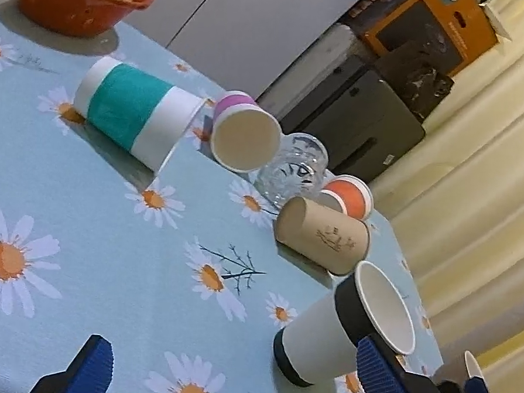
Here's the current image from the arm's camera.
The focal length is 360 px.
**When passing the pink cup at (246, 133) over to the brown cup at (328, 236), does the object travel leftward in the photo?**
No.

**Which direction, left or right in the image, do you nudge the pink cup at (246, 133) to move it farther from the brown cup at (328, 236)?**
Left.

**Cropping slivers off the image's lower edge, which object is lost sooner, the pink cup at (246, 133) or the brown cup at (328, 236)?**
The brown cup.

